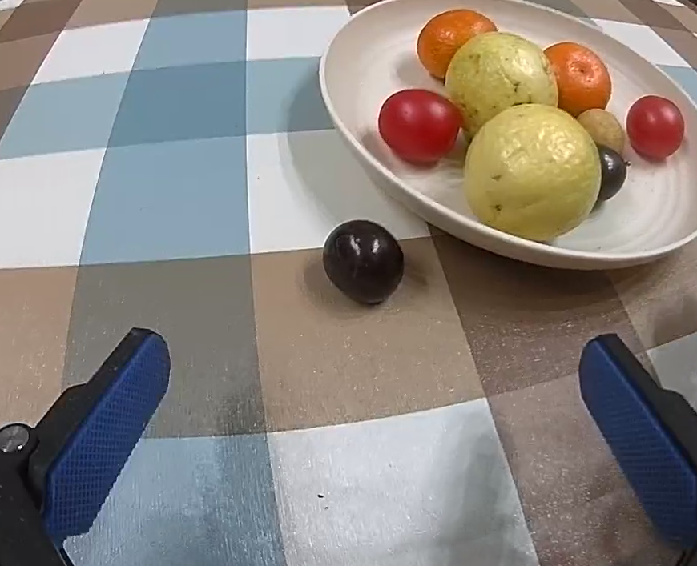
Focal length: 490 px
> Need depth of the plum at <364, 260> from the camera. In centimetres, please. Roughly is fine.
17 cm
> Which is further off, the point at <232, 127> or the point at <126, 45>?
The point at <126, 45>
> How far off is the point at <76, 190> from whoever took this picture in centimetres? Roughly is fine.
21 cm
